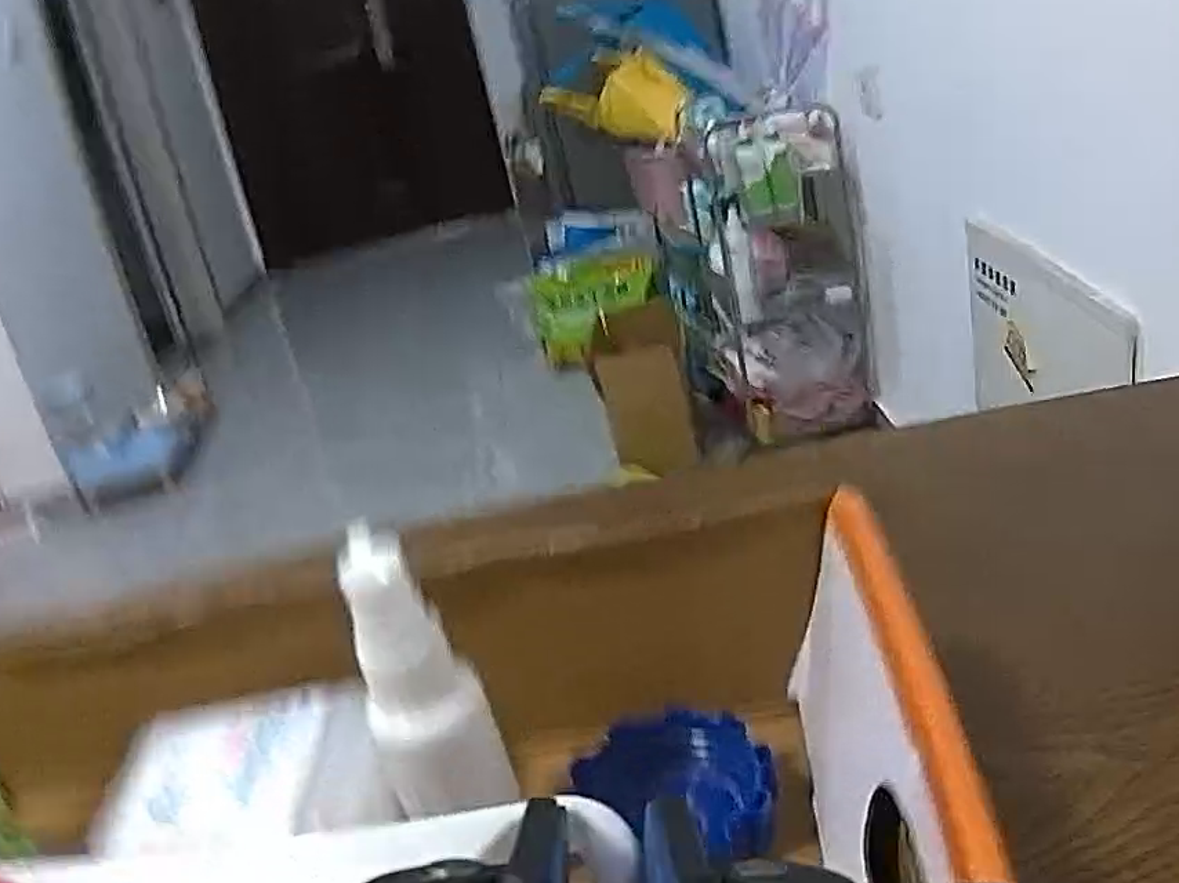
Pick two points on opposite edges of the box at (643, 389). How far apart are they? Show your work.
Real size ≈ 16.3 cm
Endpoints: (601, 396), (685, 383)
Size in pixels = √((685 − 601)² + (396 − 383)²) = 85 px
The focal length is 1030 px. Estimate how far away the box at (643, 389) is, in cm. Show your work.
Depth = focal length × real size / size in pixels = 1030 × 16.3 / 85 = 197.5 cm
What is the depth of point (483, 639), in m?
0.275
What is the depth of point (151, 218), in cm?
343.7
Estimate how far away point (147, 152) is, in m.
3.444
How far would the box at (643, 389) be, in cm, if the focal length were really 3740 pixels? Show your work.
Depth = focal length × real size / size in pixels = 3740 × 16.3 / 85 = 717.2 cm
